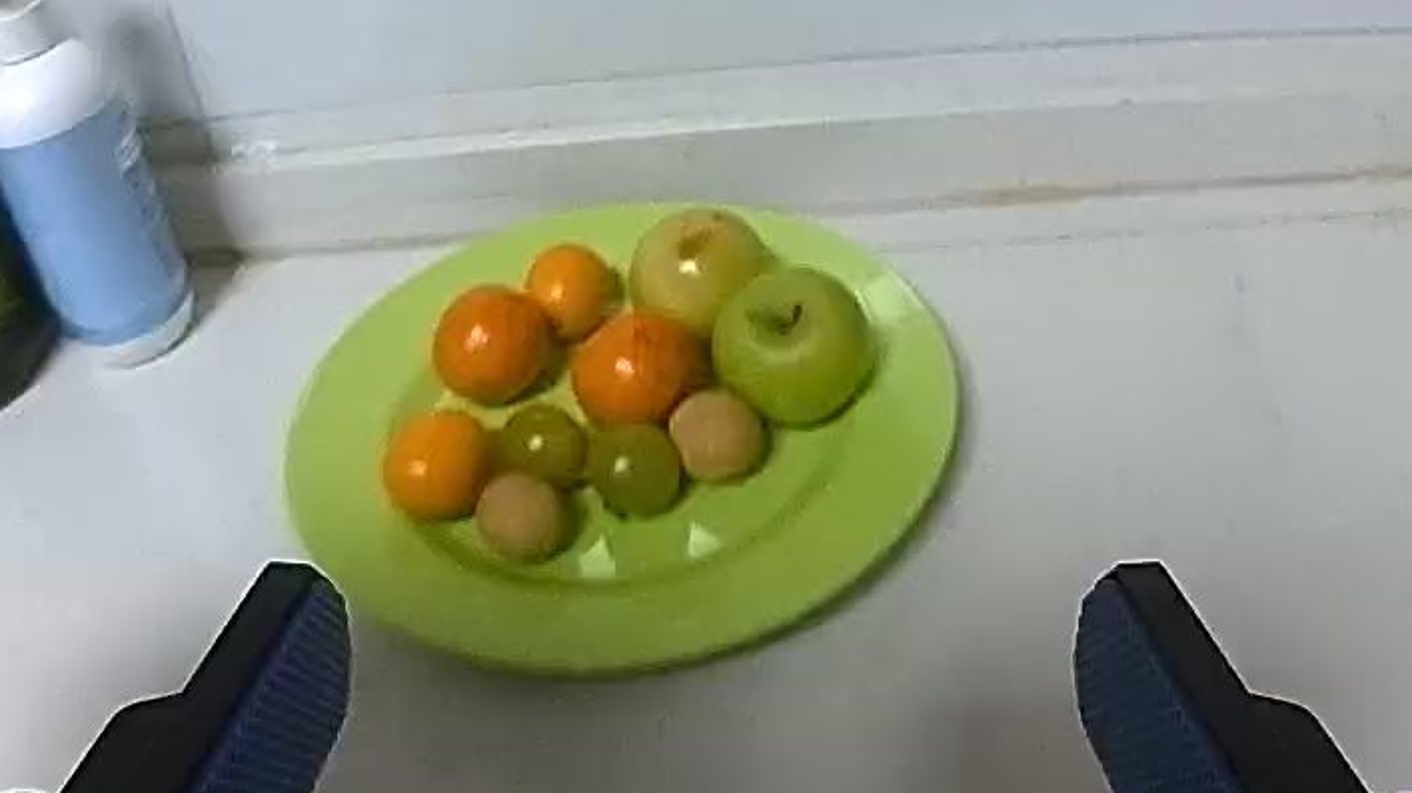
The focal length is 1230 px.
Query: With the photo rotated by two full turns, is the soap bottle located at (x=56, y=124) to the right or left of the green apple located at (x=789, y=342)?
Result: left
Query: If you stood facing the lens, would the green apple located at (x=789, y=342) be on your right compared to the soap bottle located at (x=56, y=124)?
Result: no
